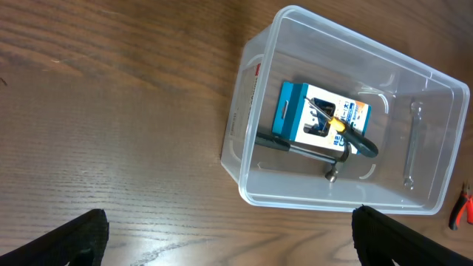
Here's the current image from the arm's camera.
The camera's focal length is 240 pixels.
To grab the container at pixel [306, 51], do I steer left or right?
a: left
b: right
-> b
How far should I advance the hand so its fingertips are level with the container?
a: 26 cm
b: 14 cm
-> a
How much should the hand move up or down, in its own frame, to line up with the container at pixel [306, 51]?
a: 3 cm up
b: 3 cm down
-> a
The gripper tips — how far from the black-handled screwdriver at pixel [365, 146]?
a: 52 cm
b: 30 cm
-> b
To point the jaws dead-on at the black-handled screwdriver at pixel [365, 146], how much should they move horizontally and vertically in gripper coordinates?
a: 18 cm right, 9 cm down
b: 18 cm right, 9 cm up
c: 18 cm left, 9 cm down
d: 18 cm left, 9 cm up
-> a
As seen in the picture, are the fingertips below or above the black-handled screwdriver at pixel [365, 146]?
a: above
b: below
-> b
